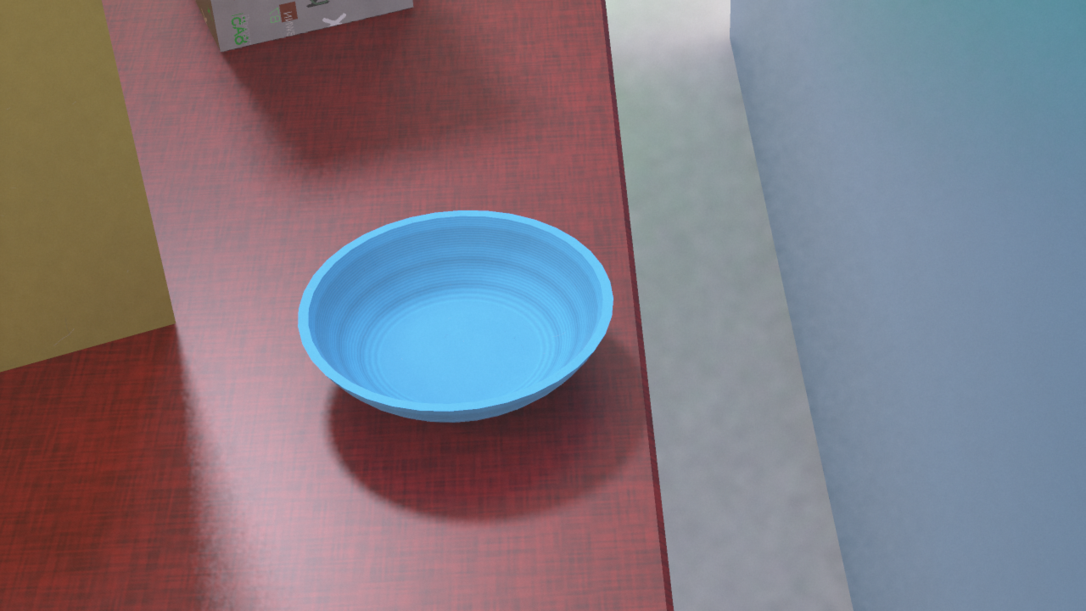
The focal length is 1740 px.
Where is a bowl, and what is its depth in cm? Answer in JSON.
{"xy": [456, 314], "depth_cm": 53.4}
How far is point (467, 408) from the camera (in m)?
0.47
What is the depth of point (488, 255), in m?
0.54
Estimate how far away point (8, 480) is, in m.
0.49
